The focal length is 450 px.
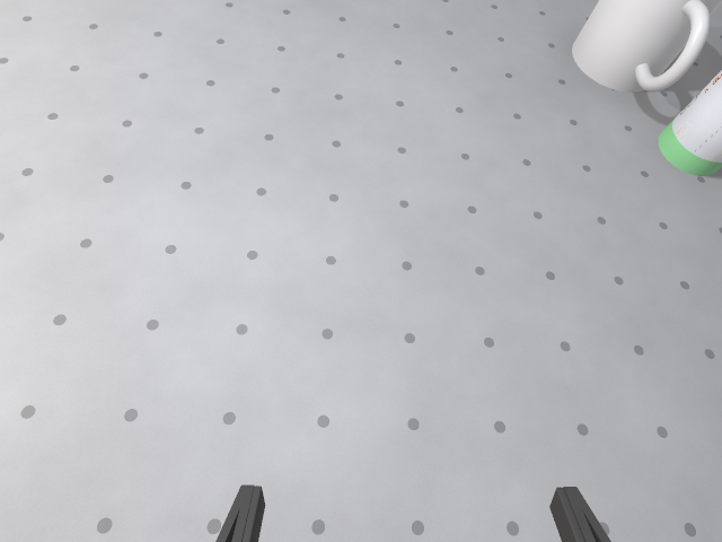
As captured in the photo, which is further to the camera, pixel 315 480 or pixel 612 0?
pixel 612 0

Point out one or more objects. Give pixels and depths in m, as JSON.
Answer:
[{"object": "mug", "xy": [642, 42], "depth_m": 0.326}]

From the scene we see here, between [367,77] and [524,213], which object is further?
[367,77]

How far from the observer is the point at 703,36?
0.288 m

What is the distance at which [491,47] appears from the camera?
0.367 meters

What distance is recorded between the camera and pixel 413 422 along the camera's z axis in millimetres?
221

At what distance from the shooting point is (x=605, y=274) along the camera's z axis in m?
0.276

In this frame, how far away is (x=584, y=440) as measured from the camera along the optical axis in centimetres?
22.7

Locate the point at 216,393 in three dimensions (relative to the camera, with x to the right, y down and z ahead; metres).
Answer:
(-0.069, 0.059, 0.216)

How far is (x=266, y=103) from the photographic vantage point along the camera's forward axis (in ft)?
1.008

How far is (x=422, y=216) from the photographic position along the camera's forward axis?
0.917 ft

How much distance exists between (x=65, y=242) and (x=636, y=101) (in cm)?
41.3

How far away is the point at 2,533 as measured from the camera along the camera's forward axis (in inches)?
7.11

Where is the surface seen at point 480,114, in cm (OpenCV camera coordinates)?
(8.7, -11.4, 32.9)

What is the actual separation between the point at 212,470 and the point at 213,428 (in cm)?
1.8

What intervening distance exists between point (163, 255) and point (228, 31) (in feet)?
0.635

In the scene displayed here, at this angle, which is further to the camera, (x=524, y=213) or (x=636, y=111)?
(x=636, y=111)
